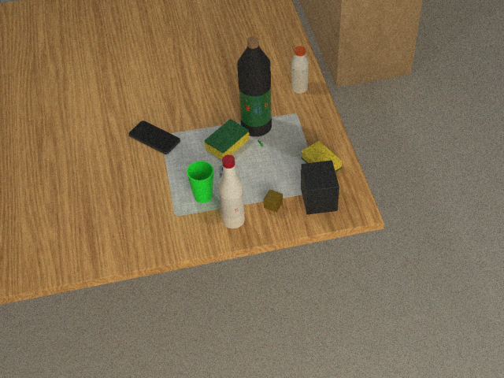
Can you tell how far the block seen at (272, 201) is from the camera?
6.9 ft
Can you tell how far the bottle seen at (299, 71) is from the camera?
7.7 ft
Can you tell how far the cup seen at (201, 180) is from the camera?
6.8 ft
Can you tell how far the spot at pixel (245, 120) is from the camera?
7.4 ft
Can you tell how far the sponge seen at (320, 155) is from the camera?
7.2 ft
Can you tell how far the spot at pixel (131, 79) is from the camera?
8.1 ft
